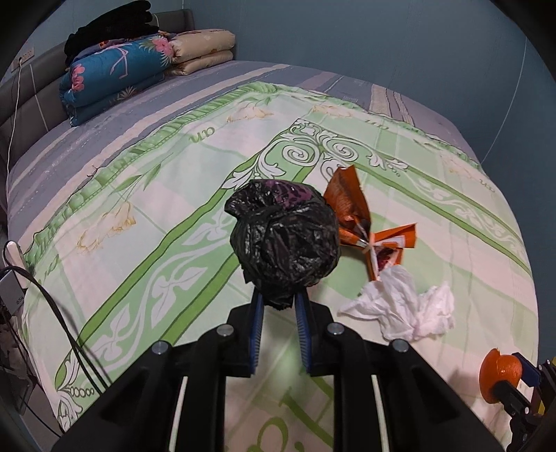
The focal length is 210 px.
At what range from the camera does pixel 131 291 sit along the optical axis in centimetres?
18.2

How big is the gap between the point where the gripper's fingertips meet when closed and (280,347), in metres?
0.074

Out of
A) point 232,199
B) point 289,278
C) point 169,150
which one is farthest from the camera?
point 169,150

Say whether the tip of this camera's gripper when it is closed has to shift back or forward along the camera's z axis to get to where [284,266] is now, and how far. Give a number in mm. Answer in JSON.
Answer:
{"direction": "back", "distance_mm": 38}

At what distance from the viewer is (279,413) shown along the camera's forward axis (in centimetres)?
13.2

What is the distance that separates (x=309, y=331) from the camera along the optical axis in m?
0.078

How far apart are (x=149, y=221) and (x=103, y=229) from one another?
8.0 centimetres

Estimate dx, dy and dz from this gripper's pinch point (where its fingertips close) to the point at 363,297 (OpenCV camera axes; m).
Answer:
(0.080, 0.022, 0.052)

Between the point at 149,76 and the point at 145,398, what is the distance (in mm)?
1323

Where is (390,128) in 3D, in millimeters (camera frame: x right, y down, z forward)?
(285, -274, 437)

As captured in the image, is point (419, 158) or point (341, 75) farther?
point (341, 75)

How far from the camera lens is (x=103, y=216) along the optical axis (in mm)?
240

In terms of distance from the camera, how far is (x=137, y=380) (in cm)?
4.7

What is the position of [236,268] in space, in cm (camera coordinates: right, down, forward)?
(-4.3, 3.3, 21.6)

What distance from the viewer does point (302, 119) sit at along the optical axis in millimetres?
418

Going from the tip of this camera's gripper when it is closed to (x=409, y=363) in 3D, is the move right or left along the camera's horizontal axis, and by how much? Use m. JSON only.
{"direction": "right", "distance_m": 0.046}

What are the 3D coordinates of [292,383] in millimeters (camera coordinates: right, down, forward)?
(12, 124, 150)

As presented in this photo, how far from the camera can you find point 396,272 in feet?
0.553

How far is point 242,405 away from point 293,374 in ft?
0.171

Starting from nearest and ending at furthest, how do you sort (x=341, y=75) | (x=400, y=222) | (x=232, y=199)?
(x=232, y=199) → (x=400, y=222) → (x=341, y=75)

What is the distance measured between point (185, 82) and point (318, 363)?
122.4 cm

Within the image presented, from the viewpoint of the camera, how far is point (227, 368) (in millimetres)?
64

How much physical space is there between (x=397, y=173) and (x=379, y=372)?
361 mm

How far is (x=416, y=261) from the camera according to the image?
22.6 centimetres

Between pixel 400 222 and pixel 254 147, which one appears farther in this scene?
pixel 254 147

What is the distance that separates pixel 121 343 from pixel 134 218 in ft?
0.541

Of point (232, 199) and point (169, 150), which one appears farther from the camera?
point (169, 150)
